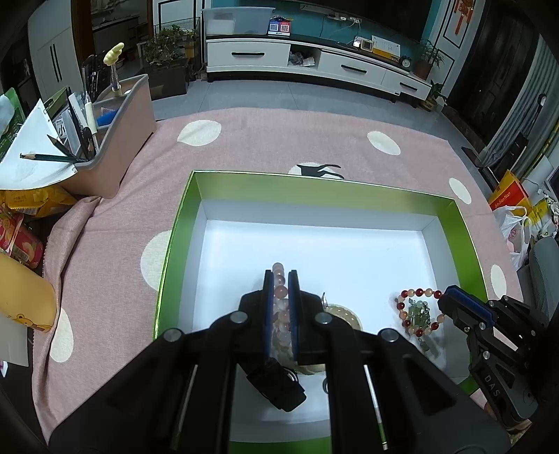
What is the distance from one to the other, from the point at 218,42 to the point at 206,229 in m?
1.554

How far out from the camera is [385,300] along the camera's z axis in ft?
0.630

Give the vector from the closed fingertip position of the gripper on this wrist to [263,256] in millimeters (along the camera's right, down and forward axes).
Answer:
(-15, -1, 74)

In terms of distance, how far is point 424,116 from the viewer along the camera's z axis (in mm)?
1642

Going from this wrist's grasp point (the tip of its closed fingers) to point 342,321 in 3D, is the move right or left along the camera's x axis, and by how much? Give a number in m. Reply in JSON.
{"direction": "right", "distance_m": 0.026}

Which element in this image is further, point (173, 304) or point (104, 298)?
point (104, 298)

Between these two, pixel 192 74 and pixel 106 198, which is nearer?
pixel 106 198

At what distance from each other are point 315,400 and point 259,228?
0.580ft

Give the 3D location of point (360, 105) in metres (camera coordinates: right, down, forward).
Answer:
(0.633, -0.905, 1.418)

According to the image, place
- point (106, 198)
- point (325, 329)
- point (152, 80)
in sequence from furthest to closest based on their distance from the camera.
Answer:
point (152, 80) > point (106, 198) > point (325, 329)

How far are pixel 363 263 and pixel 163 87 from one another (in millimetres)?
1622

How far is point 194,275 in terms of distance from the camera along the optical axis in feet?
0.563

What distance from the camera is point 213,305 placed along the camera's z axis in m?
0.173

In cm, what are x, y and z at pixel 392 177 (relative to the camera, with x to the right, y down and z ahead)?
(17.8, -6.9, 30.0)

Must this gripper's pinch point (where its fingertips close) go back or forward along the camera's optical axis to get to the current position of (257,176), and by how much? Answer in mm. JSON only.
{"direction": "forward", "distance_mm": 35}

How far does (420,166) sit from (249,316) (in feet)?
1.321

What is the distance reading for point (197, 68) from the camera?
131.0 cm

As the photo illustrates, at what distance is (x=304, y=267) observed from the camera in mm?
203

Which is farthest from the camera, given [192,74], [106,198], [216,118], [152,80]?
[192,74]

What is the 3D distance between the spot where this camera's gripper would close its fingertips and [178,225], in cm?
7.6

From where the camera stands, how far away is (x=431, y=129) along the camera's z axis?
150.2cm

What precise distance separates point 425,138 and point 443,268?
1.164ft

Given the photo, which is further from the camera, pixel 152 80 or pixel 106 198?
pixel 152 80

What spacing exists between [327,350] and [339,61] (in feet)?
5.993

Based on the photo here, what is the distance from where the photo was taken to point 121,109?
19.1 cm

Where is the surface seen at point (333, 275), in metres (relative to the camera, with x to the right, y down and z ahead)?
(0.053, 0.053, 0.202)

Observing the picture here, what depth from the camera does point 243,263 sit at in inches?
7.79
